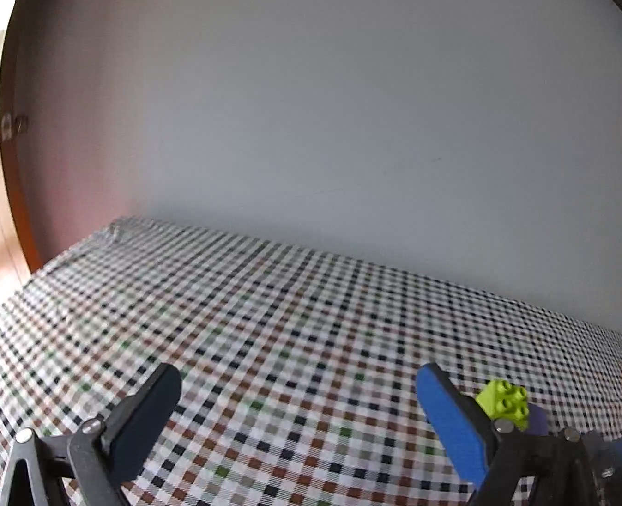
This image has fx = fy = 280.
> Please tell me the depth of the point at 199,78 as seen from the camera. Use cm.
Its depth is about 29 cm.
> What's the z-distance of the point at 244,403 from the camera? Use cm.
That's 14 cm.
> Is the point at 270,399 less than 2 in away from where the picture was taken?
no
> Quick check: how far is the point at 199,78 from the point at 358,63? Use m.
I get 0.19 m.
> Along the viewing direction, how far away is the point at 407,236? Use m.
It's roughly 0.32 m from the lens.
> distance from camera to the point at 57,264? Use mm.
The depth is 229 mm.
